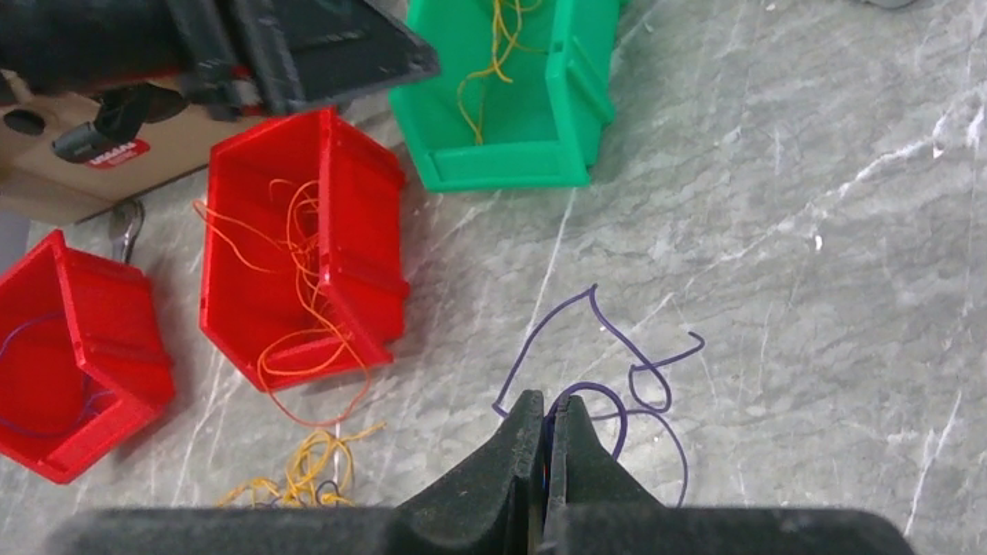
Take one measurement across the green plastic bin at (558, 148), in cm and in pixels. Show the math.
Actual span ≈ 13.1 cm
Opposite edges: (391, 95), (607, 95)
Span in the image = 607 - 391 = 216 px
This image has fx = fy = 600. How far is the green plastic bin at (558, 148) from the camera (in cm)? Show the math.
Distance = focal length · actual span / span in the image = 600 · 13.1 / 216 = 36.4 cm
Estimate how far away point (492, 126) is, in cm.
42.6
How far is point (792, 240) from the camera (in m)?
0.325
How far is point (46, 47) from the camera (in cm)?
21.1
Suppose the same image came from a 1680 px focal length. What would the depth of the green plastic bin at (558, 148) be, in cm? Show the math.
Distance = focal length · actual span / span in the image = 1680 · 13.1 / 216 = 101.9 cm
